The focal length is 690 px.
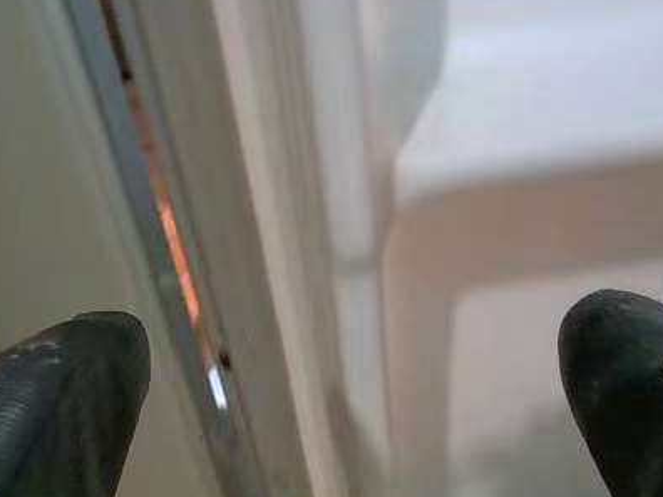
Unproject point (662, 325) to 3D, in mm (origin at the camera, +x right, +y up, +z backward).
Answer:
(40, -9, -82)

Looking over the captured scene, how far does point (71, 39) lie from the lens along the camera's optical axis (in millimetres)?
238

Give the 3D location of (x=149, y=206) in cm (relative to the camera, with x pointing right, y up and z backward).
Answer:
(-7.3, 1.6, -27.3)

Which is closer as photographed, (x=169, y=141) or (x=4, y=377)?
(x=4, y=377)

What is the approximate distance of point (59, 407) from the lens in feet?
0.221

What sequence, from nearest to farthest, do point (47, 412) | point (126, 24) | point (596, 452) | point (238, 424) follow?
point (47, 412) < point (596, 452) < point (126, 24) < point (238, 424)

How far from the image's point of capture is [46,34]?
237mm

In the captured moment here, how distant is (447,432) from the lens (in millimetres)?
338

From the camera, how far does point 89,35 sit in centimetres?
23.8

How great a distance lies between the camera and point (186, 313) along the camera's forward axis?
30.2 cm

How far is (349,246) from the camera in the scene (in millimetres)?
172

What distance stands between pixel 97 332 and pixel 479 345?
0.798 ft

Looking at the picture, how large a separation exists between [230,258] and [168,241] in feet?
0.087

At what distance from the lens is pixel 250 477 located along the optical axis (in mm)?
356

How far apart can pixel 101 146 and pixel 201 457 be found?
17.6 centimetres

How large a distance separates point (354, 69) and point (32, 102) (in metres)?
0.158

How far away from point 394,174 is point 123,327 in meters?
0.115

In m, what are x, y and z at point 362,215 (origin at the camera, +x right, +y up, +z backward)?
(0.007, 0.008, -0.166)

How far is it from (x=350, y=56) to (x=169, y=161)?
0.131m

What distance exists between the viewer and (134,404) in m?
0.094

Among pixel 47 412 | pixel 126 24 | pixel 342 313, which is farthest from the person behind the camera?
pixel 126 24

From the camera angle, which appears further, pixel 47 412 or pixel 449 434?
pixel 449 434
